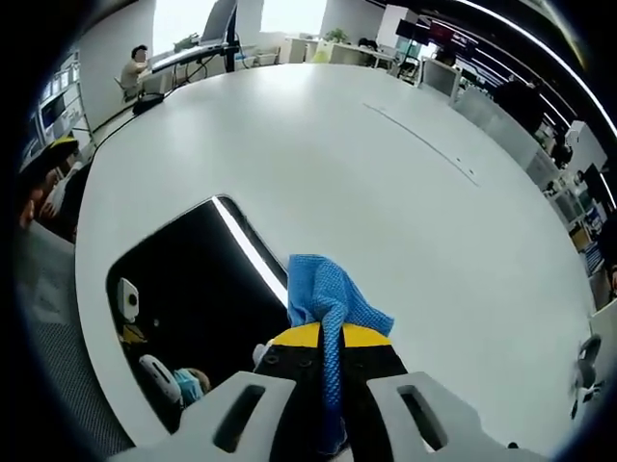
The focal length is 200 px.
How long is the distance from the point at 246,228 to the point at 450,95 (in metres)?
1.990

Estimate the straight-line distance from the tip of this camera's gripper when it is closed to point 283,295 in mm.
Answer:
40

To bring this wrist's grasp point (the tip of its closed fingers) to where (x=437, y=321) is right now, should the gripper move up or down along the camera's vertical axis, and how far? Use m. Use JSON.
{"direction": "down", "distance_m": 0.019}

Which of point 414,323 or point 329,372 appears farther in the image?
point 414,323

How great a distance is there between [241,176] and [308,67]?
661mm

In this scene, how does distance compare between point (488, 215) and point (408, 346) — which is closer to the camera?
point (408, 346)

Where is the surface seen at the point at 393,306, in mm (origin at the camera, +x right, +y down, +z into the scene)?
(57, 57, 145)

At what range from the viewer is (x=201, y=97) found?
0.327 meters

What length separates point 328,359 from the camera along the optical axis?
0.082m

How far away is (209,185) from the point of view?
0.605 feet

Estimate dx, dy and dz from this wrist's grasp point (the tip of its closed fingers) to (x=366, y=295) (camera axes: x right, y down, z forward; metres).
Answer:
(0.024, -0.008, 0.019)

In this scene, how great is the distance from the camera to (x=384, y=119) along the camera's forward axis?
342 mm

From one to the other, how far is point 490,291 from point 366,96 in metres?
0.488

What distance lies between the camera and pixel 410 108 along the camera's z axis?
442 mm

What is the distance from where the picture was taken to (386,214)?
19.7cm

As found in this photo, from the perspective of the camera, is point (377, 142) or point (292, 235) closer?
point (292, 235)

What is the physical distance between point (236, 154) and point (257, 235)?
12.4cm

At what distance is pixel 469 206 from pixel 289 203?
25.2 centimetres

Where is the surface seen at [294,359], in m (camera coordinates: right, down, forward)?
(-0.011, 0.051, 0.071)

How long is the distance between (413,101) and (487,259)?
22.11 inches

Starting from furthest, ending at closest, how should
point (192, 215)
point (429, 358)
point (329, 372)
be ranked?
point (192, 215) → point (429, 358) → point (329, 372)

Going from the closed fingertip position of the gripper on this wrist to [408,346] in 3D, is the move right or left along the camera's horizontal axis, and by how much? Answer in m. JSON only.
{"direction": "right", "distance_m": 0.055}

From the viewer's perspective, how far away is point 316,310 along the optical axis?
0.112m

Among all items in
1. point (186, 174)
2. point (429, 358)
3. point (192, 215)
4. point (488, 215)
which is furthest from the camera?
point (488, 215)

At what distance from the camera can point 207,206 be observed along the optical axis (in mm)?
165

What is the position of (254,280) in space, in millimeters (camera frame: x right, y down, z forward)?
(-48, 33, 137)

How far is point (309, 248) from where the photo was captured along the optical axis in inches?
6.39
